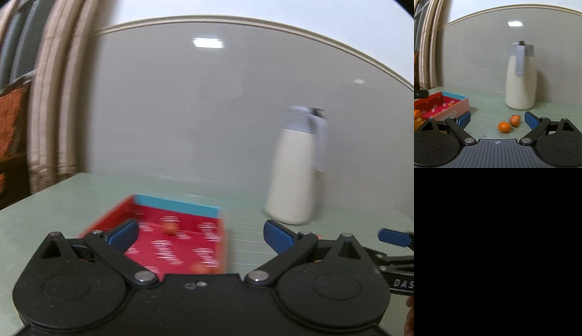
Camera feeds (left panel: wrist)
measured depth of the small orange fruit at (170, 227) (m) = 0.324
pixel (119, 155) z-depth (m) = 0.604
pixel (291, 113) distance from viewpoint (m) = 0.378
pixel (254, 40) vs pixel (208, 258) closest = pixel (208, 258)
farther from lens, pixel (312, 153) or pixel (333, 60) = pixel (333, 60)
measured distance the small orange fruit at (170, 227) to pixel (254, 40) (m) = 0.564
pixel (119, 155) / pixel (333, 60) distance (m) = 0.786
